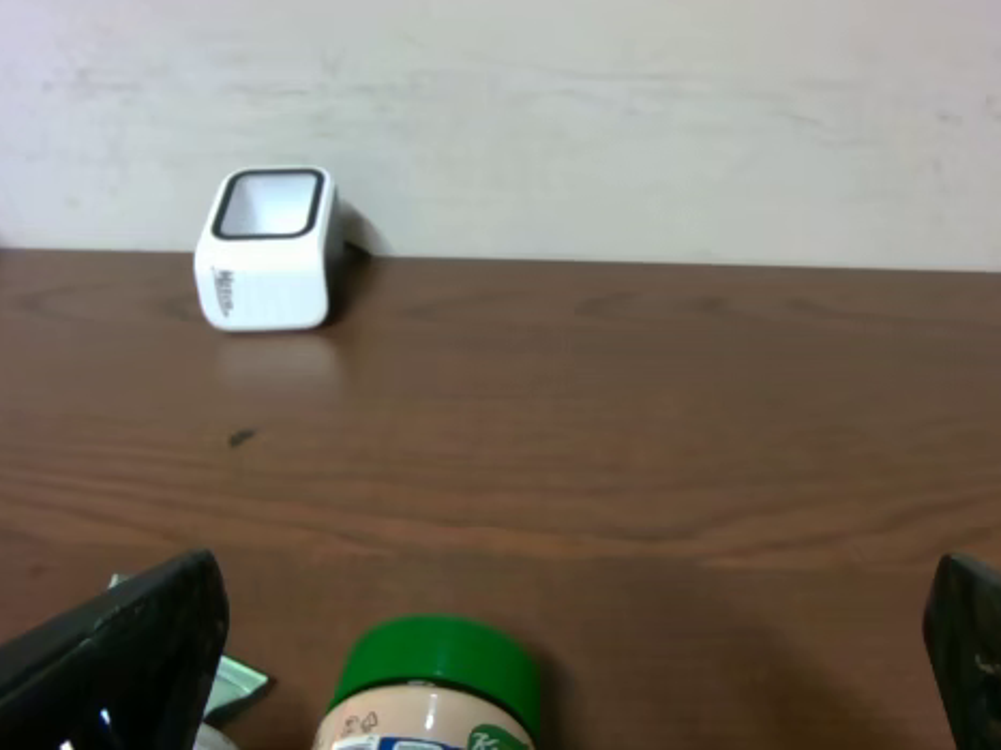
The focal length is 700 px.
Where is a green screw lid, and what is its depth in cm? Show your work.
Position in the image: (438, 650)
Edges: (347, 656), (538, 684)
Apparent size = sqrt((538 - 347)**2 + (684 - 656)**2) = 193 px
Real size ~ 6.0 cm
Distance from the camera = focal length * real size / apparent size = 700 * 6.0 / 193 = 21.8 cm
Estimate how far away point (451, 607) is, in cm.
29.8
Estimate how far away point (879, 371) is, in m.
0.469
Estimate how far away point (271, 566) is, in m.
0.317
